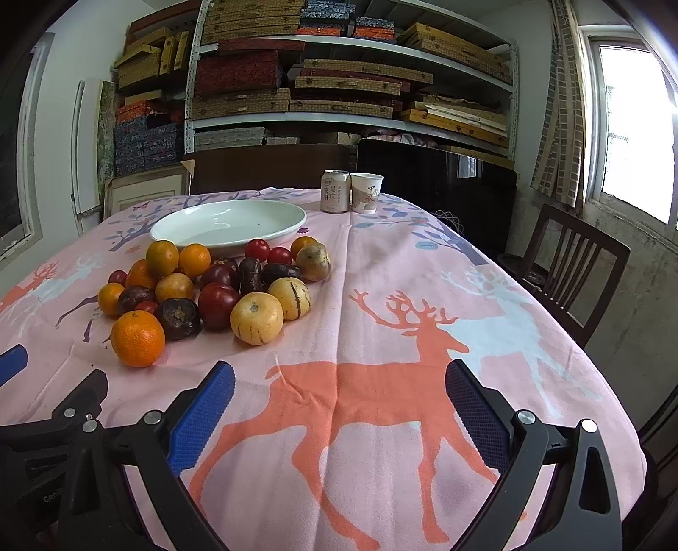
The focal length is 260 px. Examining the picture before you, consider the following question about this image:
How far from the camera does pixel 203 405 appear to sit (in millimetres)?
77

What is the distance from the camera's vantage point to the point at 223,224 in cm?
43.0

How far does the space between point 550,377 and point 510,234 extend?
1.559m

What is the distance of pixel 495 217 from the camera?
50.76 inches

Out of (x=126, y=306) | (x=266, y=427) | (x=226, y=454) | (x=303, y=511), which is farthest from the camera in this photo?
(x=126, y=306)

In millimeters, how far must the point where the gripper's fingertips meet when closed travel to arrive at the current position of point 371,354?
70

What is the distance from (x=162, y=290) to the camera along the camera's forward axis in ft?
0.697

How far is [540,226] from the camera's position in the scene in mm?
645

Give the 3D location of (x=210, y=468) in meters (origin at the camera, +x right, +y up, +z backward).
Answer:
(-0.068, -0.095, -0.101)

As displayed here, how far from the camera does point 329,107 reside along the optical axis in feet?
3.548

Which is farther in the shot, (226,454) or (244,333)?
(244,333)

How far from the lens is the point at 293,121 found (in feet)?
3.676

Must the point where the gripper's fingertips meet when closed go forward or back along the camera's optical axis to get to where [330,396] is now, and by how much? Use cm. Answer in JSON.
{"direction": "forward", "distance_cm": 2.7}

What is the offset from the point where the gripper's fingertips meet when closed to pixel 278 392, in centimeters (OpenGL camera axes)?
(-4.0, -2.9, -2.5)

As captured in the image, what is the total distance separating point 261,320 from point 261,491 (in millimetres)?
120

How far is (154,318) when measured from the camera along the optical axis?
0.164 metres

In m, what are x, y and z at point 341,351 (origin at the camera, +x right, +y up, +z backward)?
(0.001, -0.047, -0.194)

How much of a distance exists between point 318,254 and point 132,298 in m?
0.196

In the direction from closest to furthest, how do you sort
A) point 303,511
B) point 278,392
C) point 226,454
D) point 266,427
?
1. point 303,511
2. point 226,454
3. point 266,427
4. point 278,392

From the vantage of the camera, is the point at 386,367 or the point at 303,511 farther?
the point at 386,367

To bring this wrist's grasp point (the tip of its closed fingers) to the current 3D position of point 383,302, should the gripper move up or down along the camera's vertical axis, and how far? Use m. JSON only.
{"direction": "up", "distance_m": 0.023}

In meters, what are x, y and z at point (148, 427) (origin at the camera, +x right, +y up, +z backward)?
(-0.058, -0.042, -0.054)

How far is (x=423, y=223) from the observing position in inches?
18.28

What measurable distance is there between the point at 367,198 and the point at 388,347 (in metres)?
0.404

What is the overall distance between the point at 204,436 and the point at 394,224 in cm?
45.6

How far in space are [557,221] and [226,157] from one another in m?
1.456

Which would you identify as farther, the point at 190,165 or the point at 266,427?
the point at 190,165
